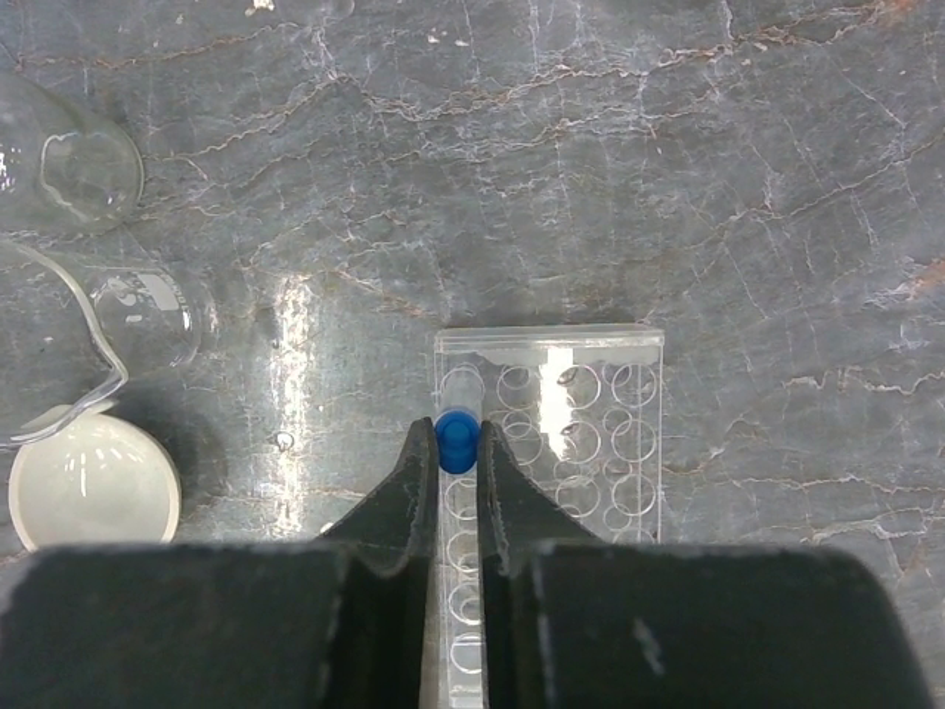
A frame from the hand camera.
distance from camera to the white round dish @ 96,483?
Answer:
approximately 21.8 cm
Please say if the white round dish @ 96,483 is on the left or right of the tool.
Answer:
left
